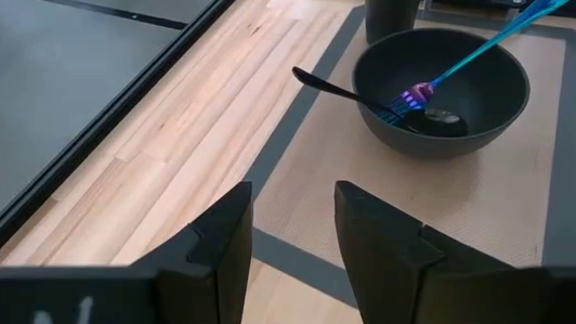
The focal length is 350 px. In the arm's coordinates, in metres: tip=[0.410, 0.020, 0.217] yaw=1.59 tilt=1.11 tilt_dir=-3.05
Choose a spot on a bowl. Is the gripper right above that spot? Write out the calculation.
Bowl: pixel (483, 93)
Spot straight below the gripper: below the image
Error right in the image: about 0.188 m
Error up in the image: about 0.210 m
Image right, in the arm's axes = (cos(yaw), sin(yaw)) = (cos(1.59), sin(1.59)) = (-0.019, 1.000)
Image up, in the arm's axes = (-sin(yaw), cos(yaw)) = (-1.000, -0.019)
Move = error right * image right + error up * image up = 0.188 * (-0.019, 1.000) + 0.210 * (-1.000, -0.019) = (-0.214, 0.184) m
Goal = tip + move = (0.410, 0.020) + (-0.214, 0.184) = (0.196, 0.204) m
Distance to move = sqrt((-0.214)^2 + 0.184^2) = 0.282 m
Lined up (within 0.02 m)? 0.282 >= 0.02, so no
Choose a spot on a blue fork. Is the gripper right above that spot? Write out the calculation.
Blue fork: pixel (414, 99)
Spot straight below the gripper: below the image
Error right in the image: about 0.124 m
Error up in the image: about 0.221 m
Image right, in the arm's axes = (cos(yaw), sin(yaw)) = (cos(1.59), sin(1.59)) = (-0.019, 1.000)
Image up, in the arm's axes = (-sin(yaw), cos(yaw)) = (-1.000, -0.019)
Move = error right * image right + error up * image up = 0.124 * (-0.019, 1.000) + 0.221 * (-1.000, -0.019) = (-0.223, 0.120) m
Goal = tip + move = (0.410, 0.020) + (-0.223, 0.120) = (0.187, 0.140) m
Distance to move = sqrt((-0.223)^2 + 0.120^2) = 0.253 m
Lined up (within 0.02 m)? 0.253 >= 0.02, so no
